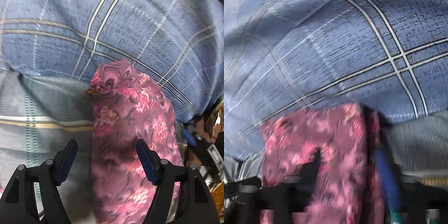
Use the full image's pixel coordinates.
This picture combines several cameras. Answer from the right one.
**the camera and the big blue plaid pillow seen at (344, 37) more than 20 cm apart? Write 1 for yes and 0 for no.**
0

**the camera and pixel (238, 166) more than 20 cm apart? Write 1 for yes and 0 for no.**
1

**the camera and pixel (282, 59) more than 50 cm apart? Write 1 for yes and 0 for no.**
0

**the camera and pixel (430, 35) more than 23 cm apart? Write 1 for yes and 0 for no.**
0

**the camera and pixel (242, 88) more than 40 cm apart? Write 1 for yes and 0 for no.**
0

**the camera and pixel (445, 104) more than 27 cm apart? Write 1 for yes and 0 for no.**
0

